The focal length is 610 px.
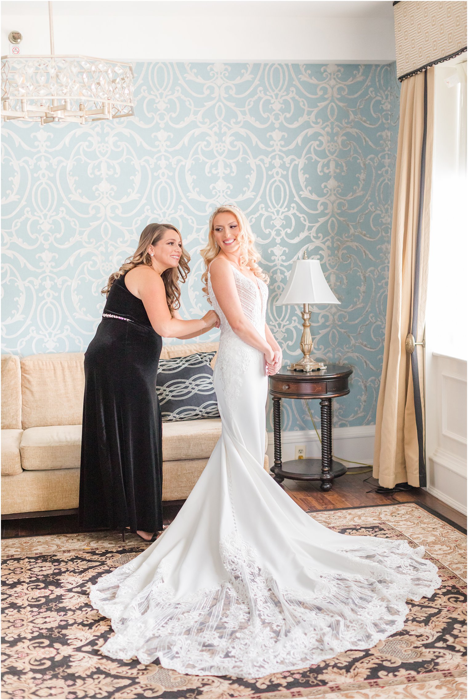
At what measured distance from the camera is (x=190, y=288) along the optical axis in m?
4.36

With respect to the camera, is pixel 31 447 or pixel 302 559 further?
pixel 31 447

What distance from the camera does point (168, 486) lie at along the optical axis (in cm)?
350

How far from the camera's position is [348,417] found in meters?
4.60

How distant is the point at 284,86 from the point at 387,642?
12.0 feet

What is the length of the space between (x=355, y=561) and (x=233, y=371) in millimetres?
976

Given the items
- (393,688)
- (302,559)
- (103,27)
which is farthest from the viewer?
(103,27)

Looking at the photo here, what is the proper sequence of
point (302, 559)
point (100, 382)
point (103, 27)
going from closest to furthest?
point (302, 559) < point (100, 382) < point (103, 27)

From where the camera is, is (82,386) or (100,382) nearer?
(100,382)

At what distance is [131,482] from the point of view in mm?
3084

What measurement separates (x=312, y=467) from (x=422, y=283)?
4.73 feet

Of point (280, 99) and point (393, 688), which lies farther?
point (280, 99)

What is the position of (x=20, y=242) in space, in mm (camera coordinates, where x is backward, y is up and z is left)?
(-4078, 722, 1434)

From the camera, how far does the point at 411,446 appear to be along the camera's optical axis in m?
3.90

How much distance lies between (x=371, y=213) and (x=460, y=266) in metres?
0.92

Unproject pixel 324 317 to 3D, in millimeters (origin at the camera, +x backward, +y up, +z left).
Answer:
(-4539, 243, -679)

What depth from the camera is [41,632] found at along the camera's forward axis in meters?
2.32

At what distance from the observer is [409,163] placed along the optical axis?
3.87m

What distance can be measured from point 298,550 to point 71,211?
2.73 metres

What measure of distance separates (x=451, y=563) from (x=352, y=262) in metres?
2.37

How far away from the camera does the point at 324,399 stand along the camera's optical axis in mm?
4043

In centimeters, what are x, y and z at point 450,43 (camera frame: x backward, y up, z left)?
(-328, 166, -117)

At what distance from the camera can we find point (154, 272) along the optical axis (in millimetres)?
3037
